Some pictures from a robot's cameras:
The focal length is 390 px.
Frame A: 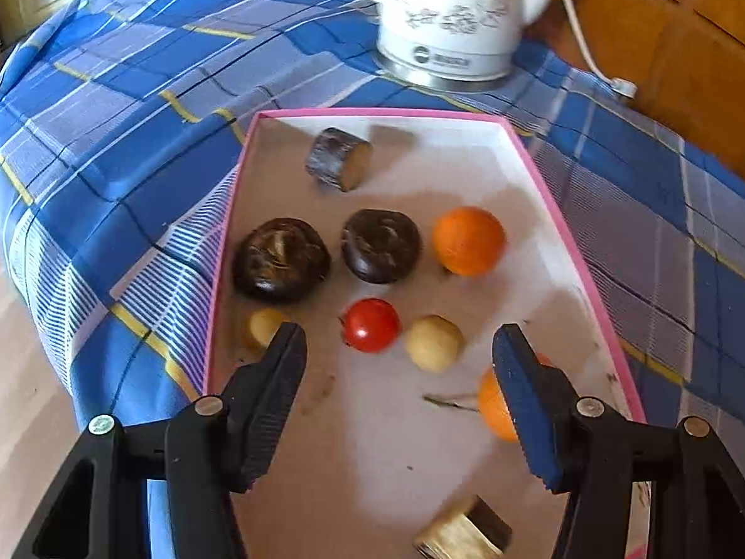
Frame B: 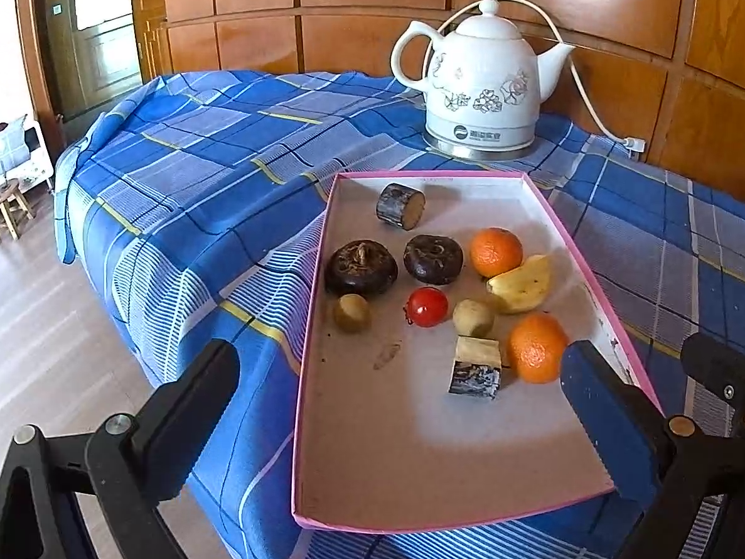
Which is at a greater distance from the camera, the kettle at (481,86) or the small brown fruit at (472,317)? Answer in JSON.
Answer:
{"estimate": "kettle"}
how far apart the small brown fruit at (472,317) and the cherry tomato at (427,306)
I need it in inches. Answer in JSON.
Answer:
{"estimate_in": 1}
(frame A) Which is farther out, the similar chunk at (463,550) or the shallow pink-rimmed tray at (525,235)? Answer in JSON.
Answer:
{"estimate": "shallow pink-rimmed tray"}
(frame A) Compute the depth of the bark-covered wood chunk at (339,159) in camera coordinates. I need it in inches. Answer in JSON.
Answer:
{"estimate_in": 9}
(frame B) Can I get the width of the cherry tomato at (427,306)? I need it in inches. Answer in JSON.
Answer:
{"estimate_in": 1}
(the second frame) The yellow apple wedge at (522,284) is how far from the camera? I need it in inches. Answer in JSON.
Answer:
{"estimate_in": 9}
